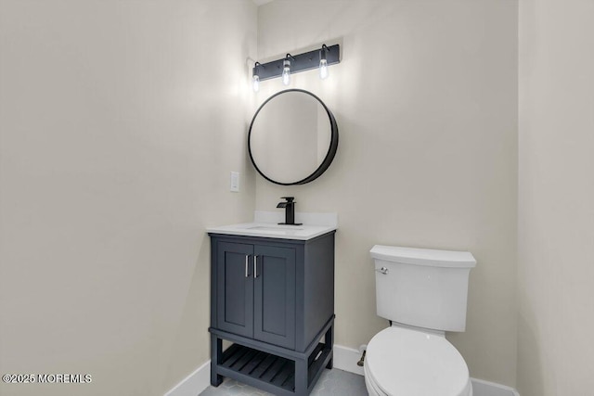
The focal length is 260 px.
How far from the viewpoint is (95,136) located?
961mm

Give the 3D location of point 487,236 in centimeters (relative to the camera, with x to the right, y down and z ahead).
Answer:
(96, 20, 132)

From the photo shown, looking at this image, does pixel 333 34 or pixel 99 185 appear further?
pixel 333 34

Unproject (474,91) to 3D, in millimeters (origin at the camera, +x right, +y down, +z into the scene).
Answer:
(915, -550, 1342)

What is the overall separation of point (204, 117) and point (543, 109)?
1531 mm

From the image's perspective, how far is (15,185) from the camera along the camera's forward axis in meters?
0.78

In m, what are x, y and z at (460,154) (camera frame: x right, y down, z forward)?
(0.86, -0.23, 1.37)

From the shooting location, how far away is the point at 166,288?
1239 mm

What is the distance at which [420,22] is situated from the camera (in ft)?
4.81

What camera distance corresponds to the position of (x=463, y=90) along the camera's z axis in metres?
1.36

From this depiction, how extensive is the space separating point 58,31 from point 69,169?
46 cm

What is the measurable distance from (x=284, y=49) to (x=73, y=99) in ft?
4.50

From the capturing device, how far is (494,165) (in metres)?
1.31

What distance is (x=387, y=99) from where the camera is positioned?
1538 millimetres

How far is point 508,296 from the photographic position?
4.22 feet

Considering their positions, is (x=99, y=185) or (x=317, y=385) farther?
(x=317, y=385)

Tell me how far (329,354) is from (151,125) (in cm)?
159

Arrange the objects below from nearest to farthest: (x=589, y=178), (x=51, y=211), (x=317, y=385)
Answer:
(x=589, y=178), (x=51, y=211), (x=317, y=385)

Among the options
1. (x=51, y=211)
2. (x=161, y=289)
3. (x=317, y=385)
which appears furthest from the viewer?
(x=317, y=385)

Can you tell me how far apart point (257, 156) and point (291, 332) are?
1123 millimetres

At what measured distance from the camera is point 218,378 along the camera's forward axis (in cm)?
146

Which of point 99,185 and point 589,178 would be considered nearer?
point 589,178

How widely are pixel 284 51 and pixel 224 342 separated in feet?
6.46
